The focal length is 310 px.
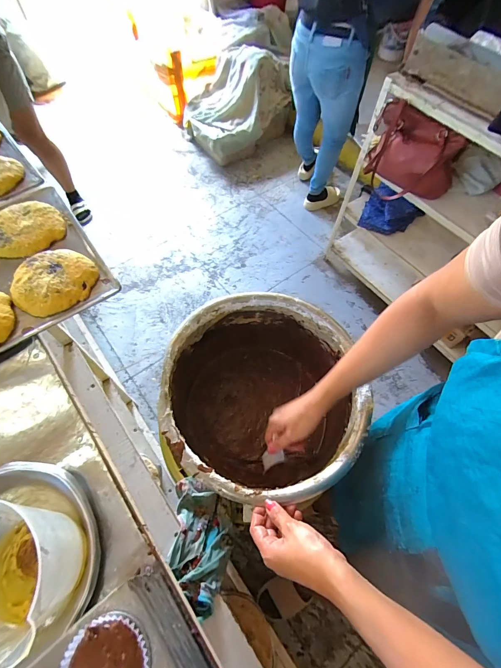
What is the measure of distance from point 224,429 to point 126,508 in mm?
308

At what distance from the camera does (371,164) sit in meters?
1.134

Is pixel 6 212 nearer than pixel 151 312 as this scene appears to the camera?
Yes

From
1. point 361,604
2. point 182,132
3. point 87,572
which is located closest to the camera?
point 361,604

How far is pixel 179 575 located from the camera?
55.3 centimetres

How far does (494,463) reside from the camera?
0.637ft

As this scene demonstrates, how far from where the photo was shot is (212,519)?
0.644 m

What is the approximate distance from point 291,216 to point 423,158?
95.5cm

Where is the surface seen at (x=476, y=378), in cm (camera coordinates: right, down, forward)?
(15.8, 3.1, 22.2)

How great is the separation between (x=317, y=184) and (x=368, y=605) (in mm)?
1905

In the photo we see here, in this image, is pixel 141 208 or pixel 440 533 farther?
pixel 141 208

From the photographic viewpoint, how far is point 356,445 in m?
0.481

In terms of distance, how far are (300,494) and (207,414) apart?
29.8cm

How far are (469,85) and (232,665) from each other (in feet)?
4.932

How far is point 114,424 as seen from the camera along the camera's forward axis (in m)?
0.691

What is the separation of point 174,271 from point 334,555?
1537 mm

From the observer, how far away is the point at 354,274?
1.621m

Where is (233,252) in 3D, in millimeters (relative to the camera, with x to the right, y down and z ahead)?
(-96, -455, 1750)

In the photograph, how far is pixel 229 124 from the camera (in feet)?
6.493

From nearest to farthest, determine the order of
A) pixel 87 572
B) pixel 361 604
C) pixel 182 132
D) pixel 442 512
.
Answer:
pixel 442 512
pixel 361 604
pixel 87 572
pixel 182 132

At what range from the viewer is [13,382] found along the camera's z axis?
46.1 cm

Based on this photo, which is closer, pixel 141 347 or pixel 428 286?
pixel 428 286

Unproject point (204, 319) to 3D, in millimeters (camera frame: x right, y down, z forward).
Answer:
(-84, -27, 575)
